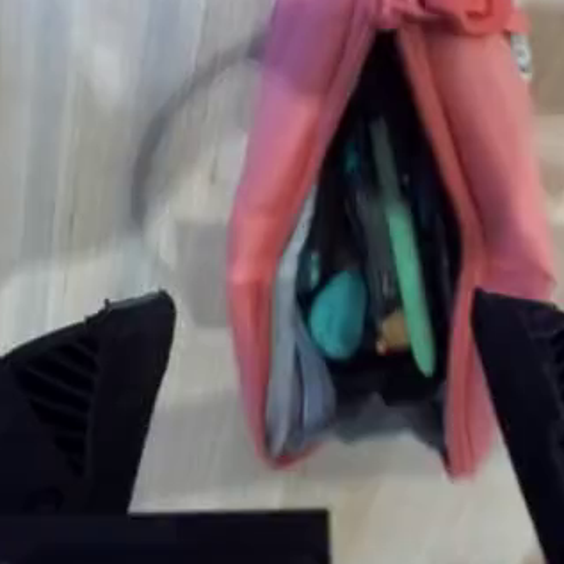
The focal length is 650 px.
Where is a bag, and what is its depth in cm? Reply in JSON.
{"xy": [388, 209], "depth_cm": 24.9}
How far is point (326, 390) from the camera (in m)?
0.28
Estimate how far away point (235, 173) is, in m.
0.29
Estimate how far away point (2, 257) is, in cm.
32.3
